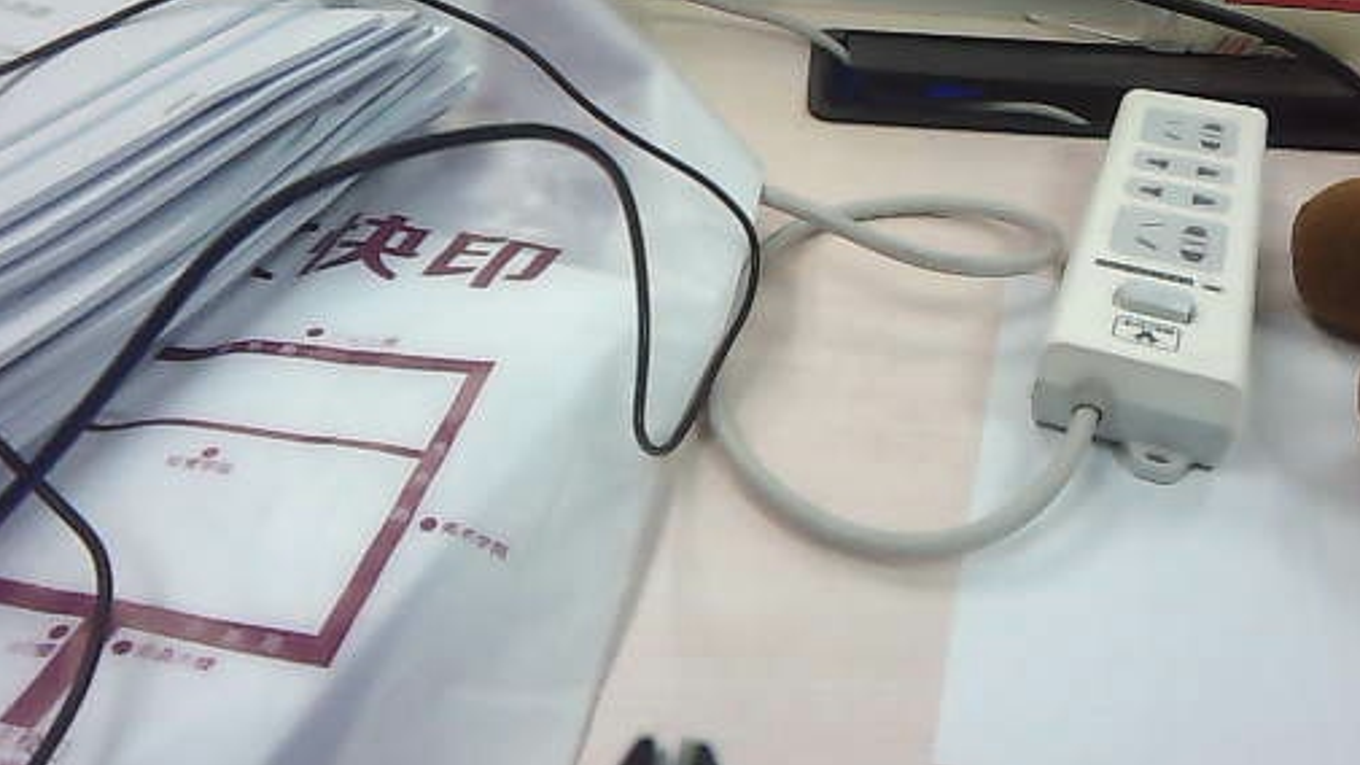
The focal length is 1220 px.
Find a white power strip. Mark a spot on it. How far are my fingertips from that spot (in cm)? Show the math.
Where the fingertips would meet: at (671, 762), depth: about 9.5 cm
White power strip: at (1153, 311), depth: about 35.6 cm
Ahead = object depth - fingertip depth = 35.6 - 9.5 = 26.1 cm
Right of the fingertips: about 11.5 cm
Down from the fingertips: about -2.7 cm
Distance = sqrt(ahead^2 + right^2 + down^2) = sqrt(26.1^2 + 11.5^2 + (-2.7)^2) = 28.6 cm
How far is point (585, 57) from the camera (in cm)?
44.3
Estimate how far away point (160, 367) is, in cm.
32.0
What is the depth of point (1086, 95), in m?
0.553
